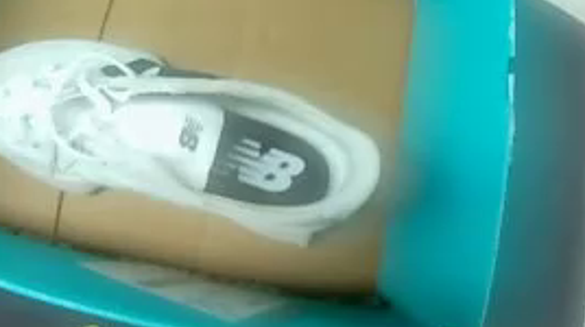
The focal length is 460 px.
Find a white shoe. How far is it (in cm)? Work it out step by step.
Position in the image: (88, 116)
Edge pixels: (157, 196), (185, 73)
Size in the image = √((185 − 157)² + (196 − 73)²) = 126 px
True size ≈ 7.3 cm
Distance = focal length × true size / size in the image = 460 × 7.3 / 126 = 26.7 cm
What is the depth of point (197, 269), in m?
0.339
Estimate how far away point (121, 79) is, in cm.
26.0
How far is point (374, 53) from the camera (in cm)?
37.0
